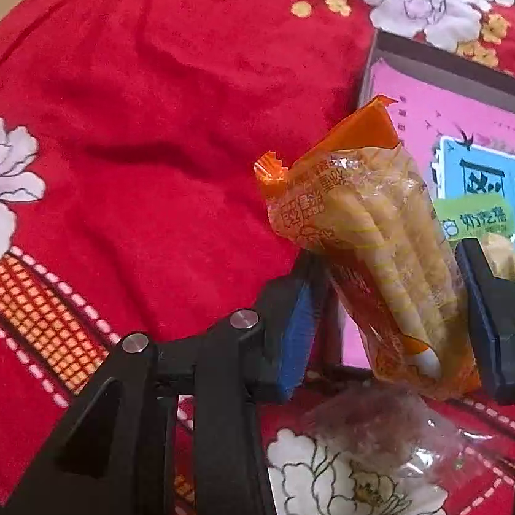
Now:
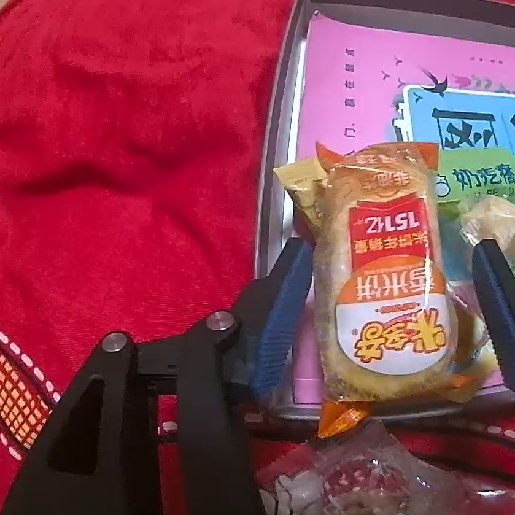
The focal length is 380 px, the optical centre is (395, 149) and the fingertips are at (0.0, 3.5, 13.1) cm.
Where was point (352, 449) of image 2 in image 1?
[387, 394]
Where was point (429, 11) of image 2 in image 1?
[468, 77]
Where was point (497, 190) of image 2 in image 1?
[492, 228]
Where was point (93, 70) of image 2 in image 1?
[183, 62]
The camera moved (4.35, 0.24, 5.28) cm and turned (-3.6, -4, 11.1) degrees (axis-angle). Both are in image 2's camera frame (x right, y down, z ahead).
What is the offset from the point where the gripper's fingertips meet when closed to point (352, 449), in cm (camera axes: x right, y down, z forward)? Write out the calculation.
Match in image 1: (387, 394)
Lens distortion: too large to triangulate
Estimated depth ≈ 9.0 cm
Right of the camera ≈ -1.4 cm
Down from the camera ≈ 9.3 cm
From the fingertips = (right, down, depth) − fingertips = (-1.4, 9.3, 9.0) − (0.0, 3.5, 13.1) = (-1.4, 5.8, -4.1) cm
Between the fingers? no
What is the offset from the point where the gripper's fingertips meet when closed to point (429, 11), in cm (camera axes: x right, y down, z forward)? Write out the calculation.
Match in image 1: (468, 77)
Lens distortion: small
Corrected for the turn = (468, 77) rotated by (3.6, 4, -11.1) degrees = (479, 35)
Shift in x = 479 − 429 = 50 px
Pixels from centre = 479 − 395 = 84 px
Depth = (focal length × move right − pixels from centre × move ahead) ÷ shift = (380 × 4.35 − 84 × 5.28) ÷ 50 = (1653 − 443.52) ÷ 50 = 1209.48 ÷ 50 = 24.2 cm
Right of the camera ≈ 2.3 cm
Down from the camera ≈ -9.3 cm
From the fingertips = (right, down, depth) − fingertips = (2.3, -9.3, 24.2) − (0.0, 3.5, 13.1) = (2.3, -12.8, 11.1) cm
Between the fingers? no
